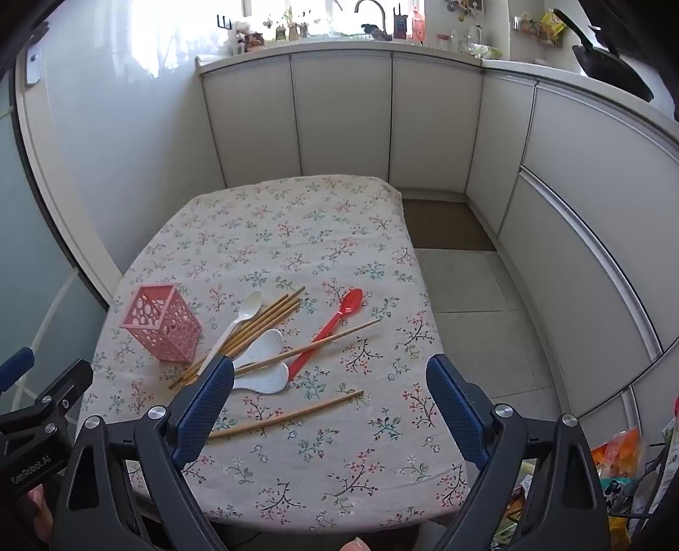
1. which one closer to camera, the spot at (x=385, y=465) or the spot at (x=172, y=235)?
Out of the spot at (x=385, y=465) and the spot at (x=172, y=235), closest to the camera is the spot at (x=385, y=465).
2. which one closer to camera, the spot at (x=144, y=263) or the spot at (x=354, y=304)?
Out of the spot at (x=144, y=263) and the spot at (x=354, y=304), closest to the camera is the spot at (x=354, y=304).
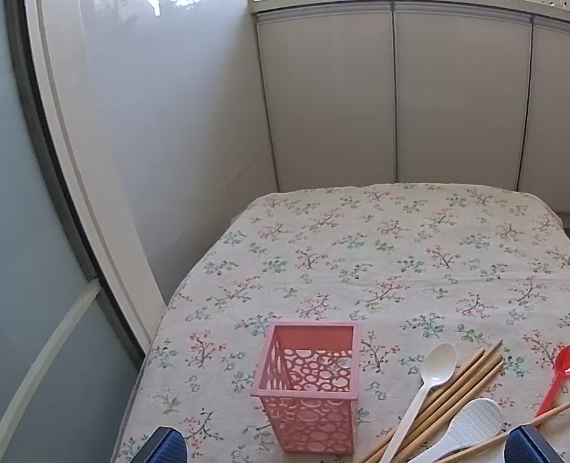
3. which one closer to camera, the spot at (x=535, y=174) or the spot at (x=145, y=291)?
Out of the spot at (x=535, y=174) and the spot at (x=145, y=291), closest to the camera is the spot at (x=145, y=291).
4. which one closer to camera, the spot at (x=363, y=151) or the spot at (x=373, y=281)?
Out of the spot at (x=363, y=151) and the spot at (x=373, y=281), closest to the camera is the spot at (x=373, y=281).
